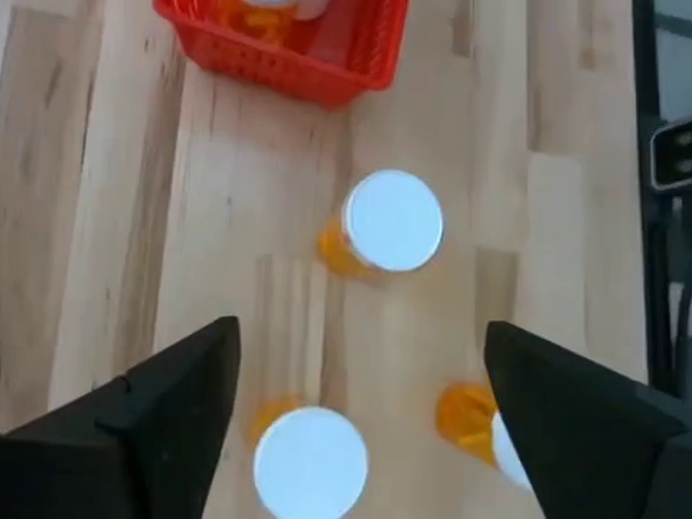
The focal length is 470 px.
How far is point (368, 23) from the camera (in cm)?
26.8
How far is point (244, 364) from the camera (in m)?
0.243
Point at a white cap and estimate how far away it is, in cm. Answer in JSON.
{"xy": [310, 454], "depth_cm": 18.3}
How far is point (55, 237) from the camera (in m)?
0.228
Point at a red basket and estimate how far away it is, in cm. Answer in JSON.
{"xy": [319, 81], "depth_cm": 23.2}
